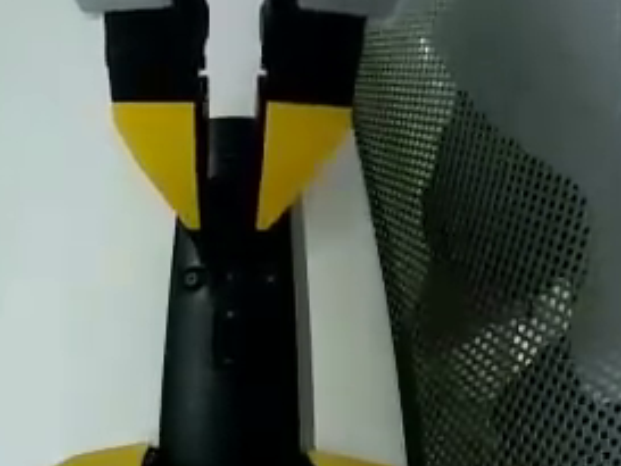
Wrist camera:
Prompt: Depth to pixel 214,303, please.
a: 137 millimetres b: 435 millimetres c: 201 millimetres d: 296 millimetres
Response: a

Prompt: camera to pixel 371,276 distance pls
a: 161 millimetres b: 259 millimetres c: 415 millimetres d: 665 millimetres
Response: a

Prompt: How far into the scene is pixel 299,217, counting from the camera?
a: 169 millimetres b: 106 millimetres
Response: a

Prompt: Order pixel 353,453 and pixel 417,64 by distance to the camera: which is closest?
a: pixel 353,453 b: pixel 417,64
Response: a

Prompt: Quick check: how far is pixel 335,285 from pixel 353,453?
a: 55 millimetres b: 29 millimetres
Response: a

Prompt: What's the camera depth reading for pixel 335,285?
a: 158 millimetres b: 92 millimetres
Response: a

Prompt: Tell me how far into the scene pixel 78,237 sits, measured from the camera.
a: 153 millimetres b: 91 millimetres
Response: a

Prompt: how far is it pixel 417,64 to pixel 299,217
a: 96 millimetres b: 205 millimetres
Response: a

